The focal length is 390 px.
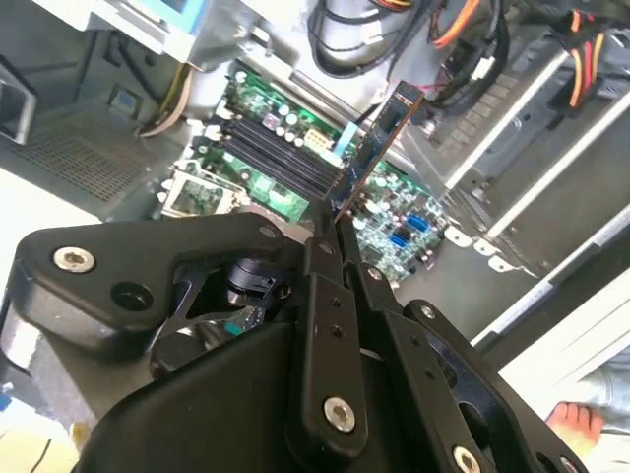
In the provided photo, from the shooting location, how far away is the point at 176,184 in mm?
342

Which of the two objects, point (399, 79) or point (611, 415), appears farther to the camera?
point (611, 415)

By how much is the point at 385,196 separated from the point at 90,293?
0.322m

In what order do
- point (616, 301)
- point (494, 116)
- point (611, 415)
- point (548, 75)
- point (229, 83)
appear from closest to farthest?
point (548, 75) < point (494, 116) < point (229, 83) < point (616, 301) < point (611, 415)

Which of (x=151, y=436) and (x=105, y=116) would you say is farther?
(x=105, y=116)

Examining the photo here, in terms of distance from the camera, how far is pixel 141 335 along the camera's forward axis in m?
0.066

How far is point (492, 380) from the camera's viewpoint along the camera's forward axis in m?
0.095

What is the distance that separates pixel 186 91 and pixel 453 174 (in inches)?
9.22

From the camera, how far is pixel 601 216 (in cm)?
24.2

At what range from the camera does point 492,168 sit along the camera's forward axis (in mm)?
364

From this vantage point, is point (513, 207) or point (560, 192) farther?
point (560, 192)

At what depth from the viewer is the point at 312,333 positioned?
7.7cm

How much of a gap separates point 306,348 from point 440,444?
0.091ft

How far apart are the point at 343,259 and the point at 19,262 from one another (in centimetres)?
9.0

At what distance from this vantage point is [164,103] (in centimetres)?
33.0

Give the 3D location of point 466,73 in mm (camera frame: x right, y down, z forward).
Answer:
(100, -107, 255)

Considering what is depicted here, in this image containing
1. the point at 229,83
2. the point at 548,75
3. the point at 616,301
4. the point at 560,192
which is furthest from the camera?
the point at 616,301

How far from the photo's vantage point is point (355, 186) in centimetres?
15.1

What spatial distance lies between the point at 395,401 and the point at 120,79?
0.355 meters

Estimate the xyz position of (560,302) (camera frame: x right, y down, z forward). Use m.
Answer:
(0.145, 0.039, 0.227)

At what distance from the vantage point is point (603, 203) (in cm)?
24.6

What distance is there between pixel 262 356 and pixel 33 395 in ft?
0.152

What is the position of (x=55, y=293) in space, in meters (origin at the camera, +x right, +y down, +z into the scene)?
(-0.042, 0.009, 0.063)
